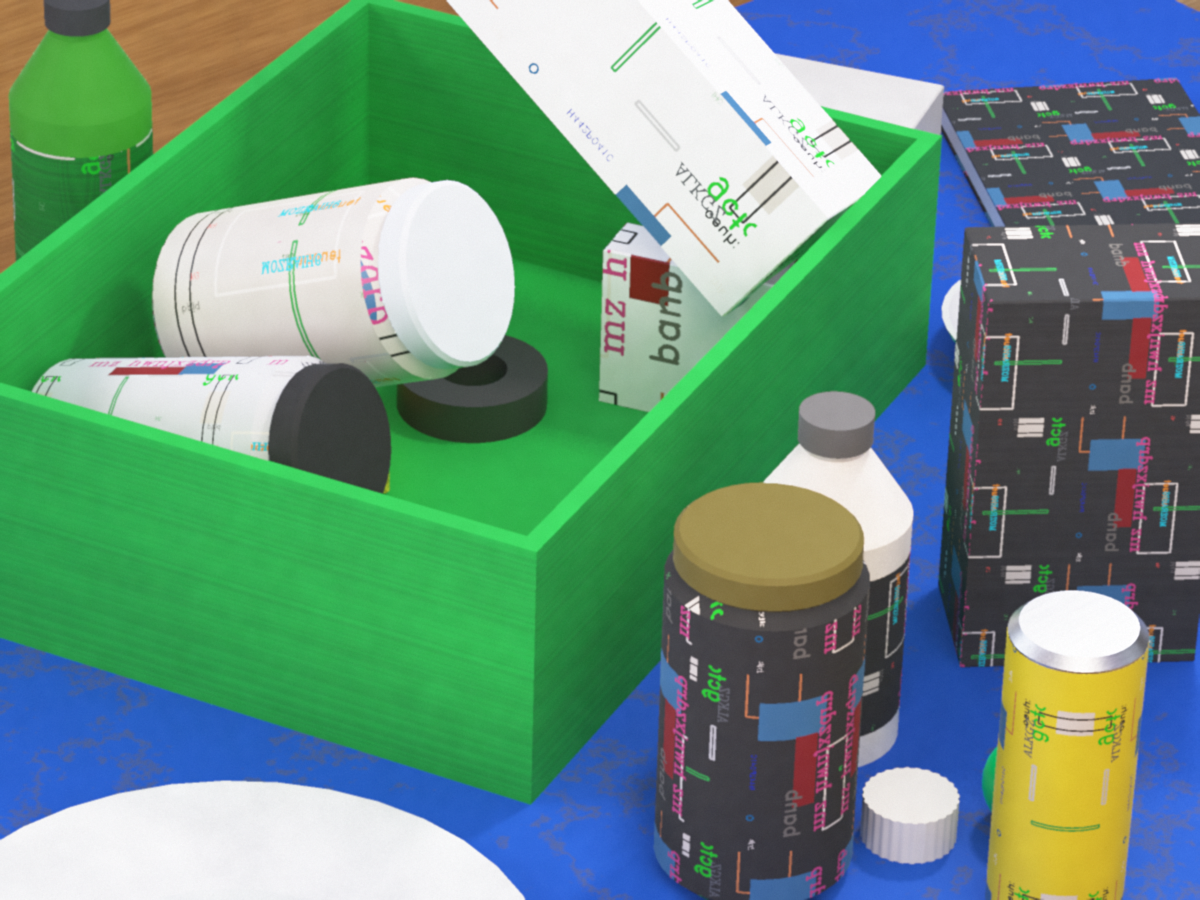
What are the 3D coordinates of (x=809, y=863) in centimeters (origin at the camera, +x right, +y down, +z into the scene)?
(8.1, 16.0, 182.9)

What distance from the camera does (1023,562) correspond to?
1.963 meters

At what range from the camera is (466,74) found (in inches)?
88.09

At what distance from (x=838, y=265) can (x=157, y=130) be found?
58.7 cm

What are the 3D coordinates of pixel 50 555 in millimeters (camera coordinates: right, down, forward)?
(-227, 43, 1954)

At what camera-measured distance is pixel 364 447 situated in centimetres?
198.1

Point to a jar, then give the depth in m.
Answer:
[761,693], 1.781 m

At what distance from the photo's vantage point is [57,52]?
7.040ft

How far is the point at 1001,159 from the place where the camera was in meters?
2.352

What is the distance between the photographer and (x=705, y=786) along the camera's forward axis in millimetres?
1811

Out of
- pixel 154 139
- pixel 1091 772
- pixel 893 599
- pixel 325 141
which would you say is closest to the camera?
pixel 1091 772

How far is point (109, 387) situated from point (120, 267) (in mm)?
104

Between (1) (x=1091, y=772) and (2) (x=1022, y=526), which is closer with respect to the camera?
(1) (x=1091, y=772)

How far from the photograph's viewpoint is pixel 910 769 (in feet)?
6.203

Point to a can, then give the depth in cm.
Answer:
(1067, 749), 177.3 cm

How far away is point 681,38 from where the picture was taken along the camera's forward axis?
6.789 feet

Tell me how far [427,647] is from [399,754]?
0.188 feet

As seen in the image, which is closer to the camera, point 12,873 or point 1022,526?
point 12,873

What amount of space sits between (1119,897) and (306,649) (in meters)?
0.343
